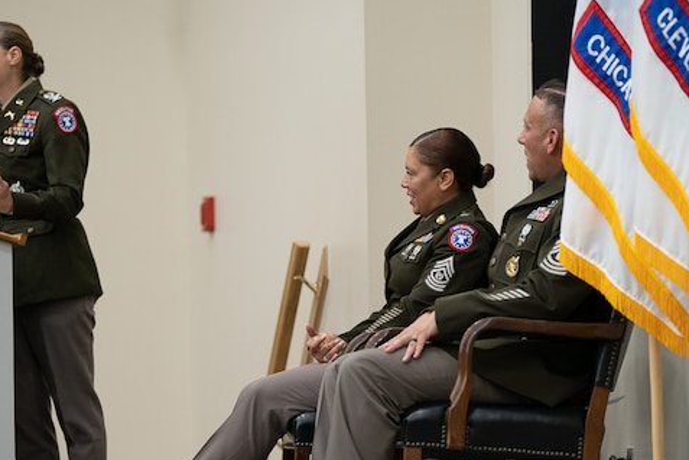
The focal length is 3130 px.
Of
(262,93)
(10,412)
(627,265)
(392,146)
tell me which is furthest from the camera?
(262,93)

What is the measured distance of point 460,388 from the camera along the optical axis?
6906mm

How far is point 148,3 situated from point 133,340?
5.06 feet

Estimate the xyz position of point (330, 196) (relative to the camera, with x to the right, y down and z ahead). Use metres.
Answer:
(-0.05, -0.12, 11.18)

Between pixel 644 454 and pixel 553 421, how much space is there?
1567 millimetres

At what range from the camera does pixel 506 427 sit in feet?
22.8

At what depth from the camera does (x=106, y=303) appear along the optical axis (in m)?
14.0

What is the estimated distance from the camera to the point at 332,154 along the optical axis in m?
11.1

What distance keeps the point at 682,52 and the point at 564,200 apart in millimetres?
735

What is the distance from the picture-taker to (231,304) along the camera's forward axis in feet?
43.5

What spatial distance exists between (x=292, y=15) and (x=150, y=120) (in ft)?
7.62

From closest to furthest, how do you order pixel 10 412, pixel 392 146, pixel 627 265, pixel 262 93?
pixel 627 265 < pixel 10 412 < pixel 392 146 < pixel 262 93

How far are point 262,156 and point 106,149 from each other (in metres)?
1.70

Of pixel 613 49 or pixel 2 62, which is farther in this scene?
pixel 2 62

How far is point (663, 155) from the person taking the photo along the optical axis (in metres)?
6.64

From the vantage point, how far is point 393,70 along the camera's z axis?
34.6ft

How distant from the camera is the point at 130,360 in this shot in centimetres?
1402

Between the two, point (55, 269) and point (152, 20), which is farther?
point (152, 20)

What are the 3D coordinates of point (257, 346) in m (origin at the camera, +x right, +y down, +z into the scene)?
(-0.35, 0.47, 12.64)

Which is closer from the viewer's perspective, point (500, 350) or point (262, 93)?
point (500, 350)

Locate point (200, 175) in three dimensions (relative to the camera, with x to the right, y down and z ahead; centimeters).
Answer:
(-64, -24, 1392)

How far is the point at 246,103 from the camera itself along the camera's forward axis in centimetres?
1292

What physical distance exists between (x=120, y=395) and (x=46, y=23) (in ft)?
5.53
